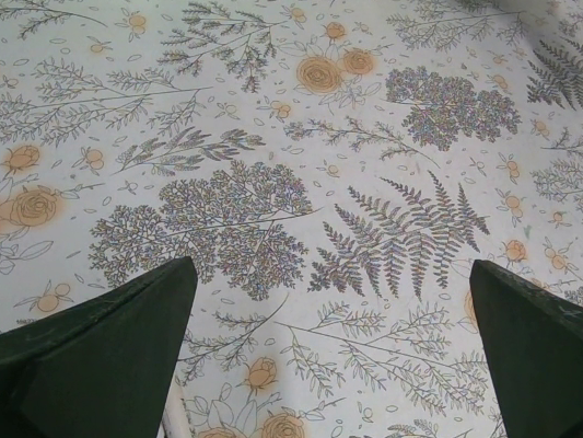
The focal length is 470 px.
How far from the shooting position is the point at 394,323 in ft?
1.079

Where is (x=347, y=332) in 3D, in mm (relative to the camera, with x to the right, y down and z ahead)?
(39, 78, 322)

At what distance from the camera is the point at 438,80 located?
1.386ft

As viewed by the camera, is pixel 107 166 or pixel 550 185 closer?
pixel 107 166

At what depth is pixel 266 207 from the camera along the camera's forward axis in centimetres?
35.1

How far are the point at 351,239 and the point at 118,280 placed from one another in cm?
16.2

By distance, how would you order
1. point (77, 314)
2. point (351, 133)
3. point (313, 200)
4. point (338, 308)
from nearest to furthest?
point (77, 314)
point (338, 308)
point (313, 200)
point (351, 133)

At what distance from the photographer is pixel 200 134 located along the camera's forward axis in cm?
36.8

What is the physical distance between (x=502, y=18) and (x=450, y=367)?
0.366 meters

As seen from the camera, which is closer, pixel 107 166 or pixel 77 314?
pixel 77 314

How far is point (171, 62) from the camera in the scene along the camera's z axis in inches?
15.36

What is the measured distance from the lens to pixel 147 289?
0.384 feet

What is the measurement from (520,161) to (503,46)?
0.445 feet

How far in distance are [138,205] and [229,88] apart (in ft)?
0.401

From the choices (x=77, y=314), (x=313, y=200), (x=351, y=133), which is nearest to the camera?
(x=77, y=314)

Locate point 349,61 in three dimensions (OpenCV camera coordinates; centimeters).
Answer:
(5.3, -14.1, 41.6)

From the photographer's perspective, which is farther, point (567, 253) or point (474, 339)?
point (567, 253)

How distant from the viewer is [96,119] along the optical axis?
0.361 metres

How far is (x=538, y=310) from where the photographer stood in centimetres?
9.5

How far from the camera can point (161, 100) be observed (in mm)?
375

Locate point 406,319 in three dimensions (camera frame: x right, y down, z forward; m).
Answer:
(0.083, 0.072, 0.331)

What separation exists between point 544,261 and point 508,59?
8.31 inches

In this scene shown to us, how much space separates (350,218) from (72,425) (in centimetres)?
28.5
